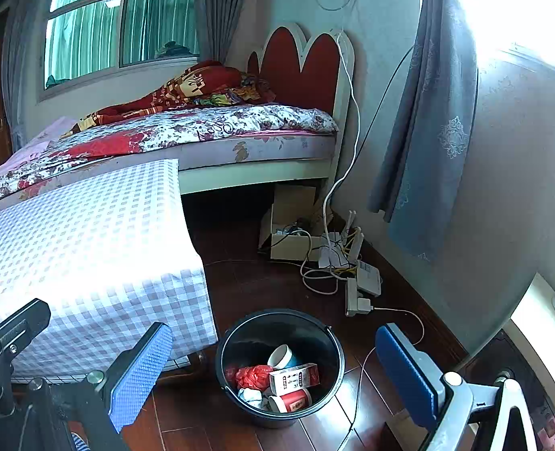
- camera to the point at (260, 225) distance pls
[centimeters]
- 121.7 centimeters
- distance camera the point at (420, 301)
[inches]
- 30.2 inches
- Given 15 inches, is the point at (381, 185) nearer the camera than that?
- no
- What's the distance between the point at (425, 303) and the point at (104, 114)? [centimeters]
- 200.6 centimeters
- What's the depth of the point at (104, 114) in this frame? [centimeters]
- 120.6 centimeters
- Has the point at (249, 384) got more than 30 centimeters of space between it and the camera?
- yes
